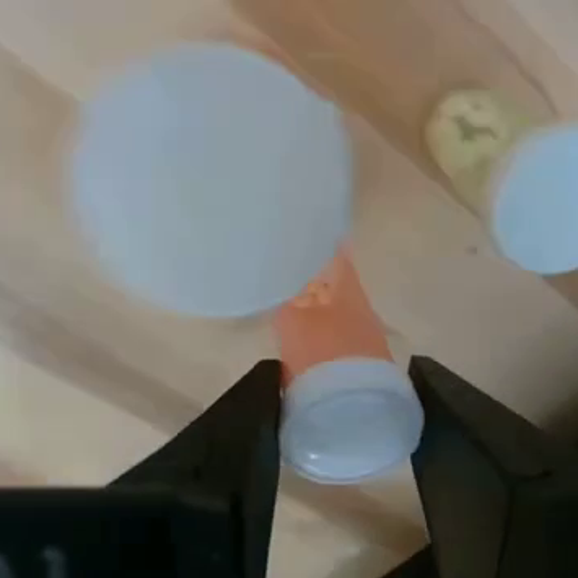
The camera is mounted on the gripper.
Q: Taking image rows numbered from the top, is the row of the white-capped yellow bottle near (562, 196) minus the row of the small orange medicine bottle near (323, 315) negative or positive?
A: negative
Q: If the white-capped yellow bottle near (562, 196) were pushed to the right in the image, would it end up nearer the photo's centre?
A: no
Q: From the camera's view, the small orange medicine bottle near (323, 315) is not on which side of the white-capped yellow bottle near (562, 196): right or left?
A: right
